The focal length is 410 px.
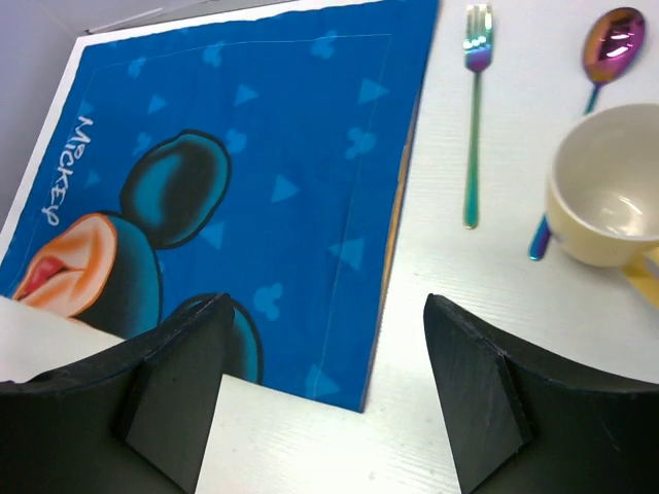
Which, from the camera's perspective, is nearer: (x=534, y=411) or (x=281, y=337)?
(x=534, y=411)

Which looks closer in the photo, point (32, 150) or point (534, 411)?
point (534, 411)

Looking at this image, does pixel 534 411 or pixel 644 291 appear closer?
pixel 534 411

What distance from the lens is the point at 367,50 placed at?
0.424 metres

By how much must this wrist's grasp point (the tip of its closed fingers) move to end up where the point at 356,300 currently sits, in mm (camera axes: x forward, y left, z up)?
(204, -27, -27)

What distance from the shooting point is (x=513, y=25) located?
369 mm

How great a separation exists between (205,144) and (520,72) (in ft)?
1.111

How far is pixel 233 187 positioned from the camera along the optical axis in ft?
1.443

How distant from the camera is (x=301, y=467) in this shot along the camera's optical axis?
0.334 m

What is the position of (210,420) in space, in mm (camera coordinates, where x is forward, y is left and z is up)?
(126, 36, -55)

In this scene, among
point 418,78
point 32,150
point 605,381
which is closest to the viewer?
point 605,381

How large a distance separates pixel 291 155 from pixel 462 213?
18.3cm

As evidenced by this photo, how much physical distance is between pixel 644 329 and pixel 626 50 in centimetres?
21.0

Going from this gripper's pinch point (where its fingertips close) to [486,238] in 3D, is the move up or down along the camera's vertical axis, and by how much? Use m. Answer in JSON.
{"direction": "up", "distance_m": 0.027}

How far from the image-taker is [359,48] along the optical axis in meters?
0.429

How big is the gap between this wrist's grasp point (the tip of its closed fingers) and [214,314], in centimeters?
4.1

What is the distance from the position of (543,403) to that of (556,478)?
0.49 inches

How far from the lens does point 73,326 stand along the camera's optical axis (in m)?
0.488

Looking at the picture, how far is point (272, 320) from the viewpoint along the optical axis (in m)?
0.380

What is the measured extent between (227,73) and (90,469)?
19.80 inches

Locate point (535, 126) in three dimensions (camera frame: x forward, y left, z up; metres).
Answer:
(0.335, -0.175, 0.099)

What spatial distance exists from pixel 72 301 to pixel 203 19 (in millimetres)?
412

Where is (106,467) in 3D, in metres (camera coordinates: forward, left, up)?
(0.069, 0.038, -0.038)

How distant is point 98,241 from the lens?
0.509 metres

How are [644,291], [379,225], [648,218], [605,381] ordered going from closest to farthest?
[605,381], [644,291], [648,218], [379,225]

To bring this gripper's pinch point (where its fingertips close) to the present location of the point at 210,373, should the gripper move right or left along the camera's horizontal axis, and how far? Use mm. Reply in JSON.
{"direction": "left", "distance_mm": 35}

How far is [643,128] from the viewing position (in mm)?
223
